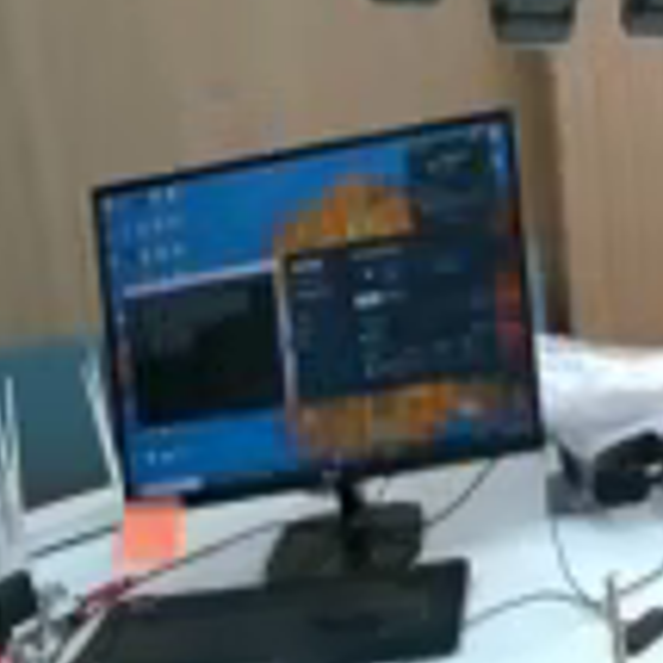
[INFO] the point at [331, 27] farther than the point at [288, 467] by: 1.67 meters
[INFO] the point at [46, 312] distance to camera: 2.84 meters
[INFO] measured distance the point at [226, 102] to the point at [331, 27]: 0.38 meters
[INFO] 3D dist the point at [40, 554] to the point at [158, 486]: 0.32 meters
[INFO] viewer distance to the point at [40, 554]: 1.35 meters
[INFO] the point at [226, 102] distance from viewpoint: 2.80 meters
